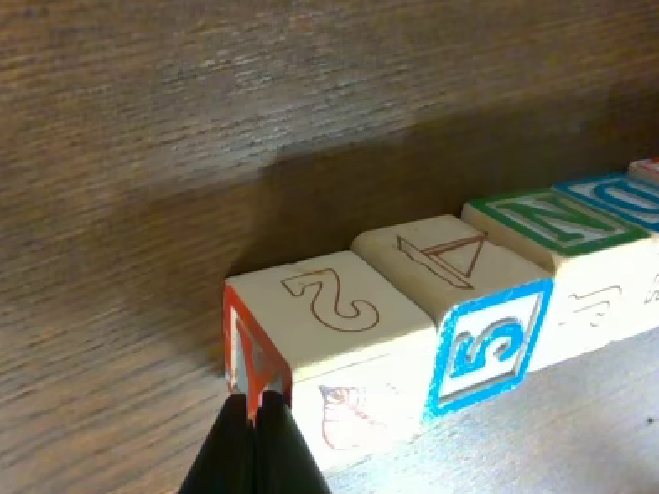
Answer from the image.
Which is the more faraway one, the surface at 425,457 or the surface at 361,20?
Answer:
From the camera's viewpoint, the farther of the surface at 425,457 and the surface at 361,20 is the surface at 425,457.
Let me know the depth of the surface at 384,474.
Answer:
The range from the camera to the surface at 384,474 is 7.1 inches.
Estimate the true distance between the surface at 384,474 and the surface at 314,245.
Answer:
The actual distance between the surface at 384,474 and the surface at 314,245 is close to 3.8 inches.
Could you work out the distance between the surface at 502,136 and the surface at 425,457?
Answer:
The straight-line distance between the surface at 502,136 and the surface at 425,457 is 4.4 inches.
